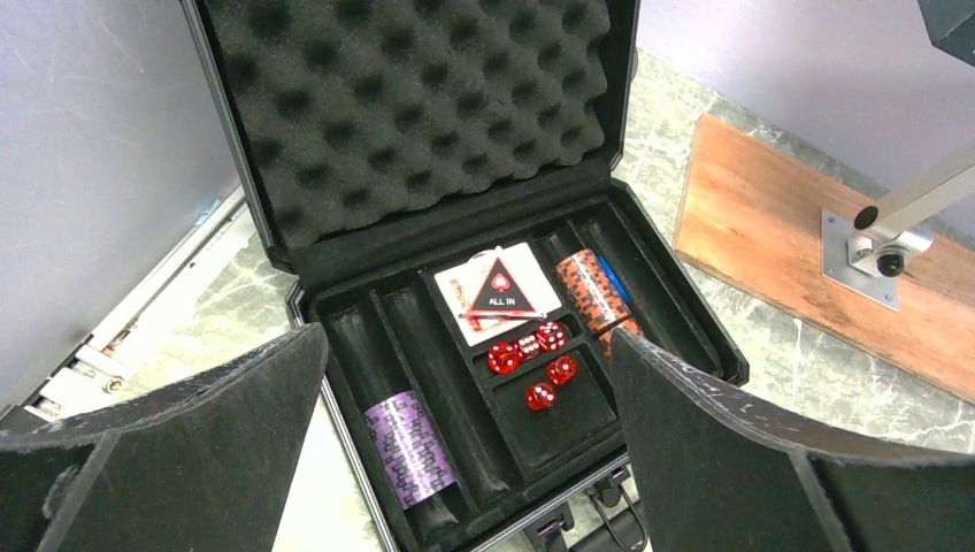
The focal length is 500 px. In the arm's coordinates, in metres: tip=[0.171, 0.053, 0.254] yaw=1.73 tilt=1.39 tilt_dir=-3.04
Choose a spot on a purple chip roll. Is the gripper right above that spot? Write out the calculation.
Purple chip roll: at (397, 422)
Going straight down, the gripper lands at: (390, 446)
Gap right in the picture: about 0.003 m
Gap up in the picture: about 0.015 m
Picture right, in the arm's axes = (cos(yaw), sin(yaw)) = (cos(1.73), sin(1.73)) = (-0.159, 0.987)
Picture up, in the arm's axes = (-sin(yaw), cos(yaw)) = (-0.987, -0.159)
Move = gap right * picture right + gap up * picture up = 0.003 * (-0.159, 0.987) + 0.015 * (-0.987, -0.159) = (-0.015, 0.001) m
New position = tip + move = (0.171, 0.053) + (-0.015, 0.001) = (0.156, 0.054) m
Distance to move = sqrt((-0.015)^2 + 0.001^2) = 0.015 m
Lined up (within 0.02 m)? 0.015 < 0.02, so yes
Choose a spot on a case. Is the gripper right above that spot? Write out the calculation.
Case: at (424, 114)
Going straight down, the gripper lands at: (390, 446)
Gap right in the picture: about -0.005 m (as if seen from straight overhead; perspective puts the point's pixel right of the landing spot)
Gap up in the picture: about 0.219 m
Picture right, in the arm's axes = (cos(yaw), sin(yaw)) = (cos(1.73), sin(1.73)) = (-0.159, 0.987)
Picture up, in the arm's axes = (-sin(yaw), cos(yaw)) = (-0.987, -0.159)
Move = gap right * picture right + gap up * picture up = -0.005 * (-0.159, 0.987) + 0.219 * (-0.987, -0.159) = (-0.215, -0.040) m
New position = tip + move = (0.171, 0.053) + (-0.215, -0.040) = (-0.044, 0.013) m
Distance to move = sqrt((-0.215)^2 + (-0.040)^2) = 0.219 m
Lined up (within 0.02 m)? 0.219 >= 0.02, so no
